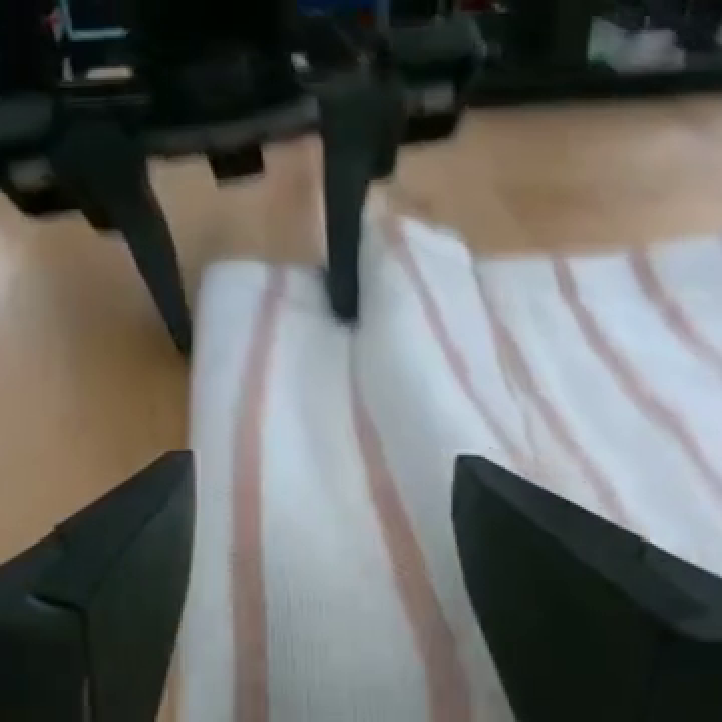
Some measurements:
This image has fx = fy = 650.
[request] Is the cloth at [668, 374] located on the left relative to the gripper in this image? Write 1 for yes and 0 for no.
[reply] 0
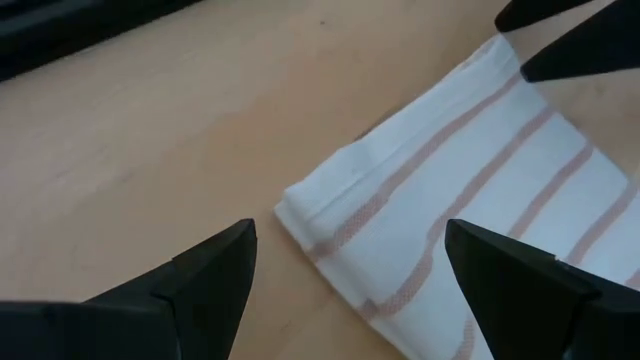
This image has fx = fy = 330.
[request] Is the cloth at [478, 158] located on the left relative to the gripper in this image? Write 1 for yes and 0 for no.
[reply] 0
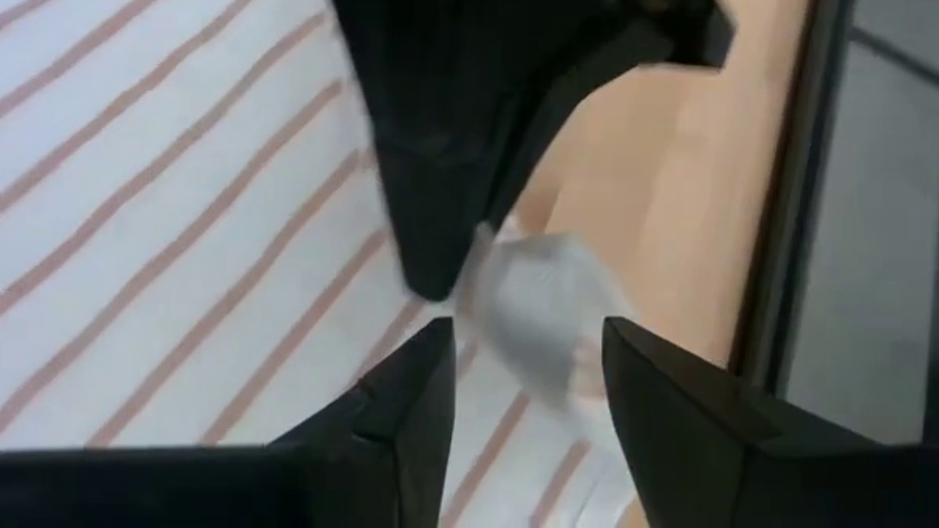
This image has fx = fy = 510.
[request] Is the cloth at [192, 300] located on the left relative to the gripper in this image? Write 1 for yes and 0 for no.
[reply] 1
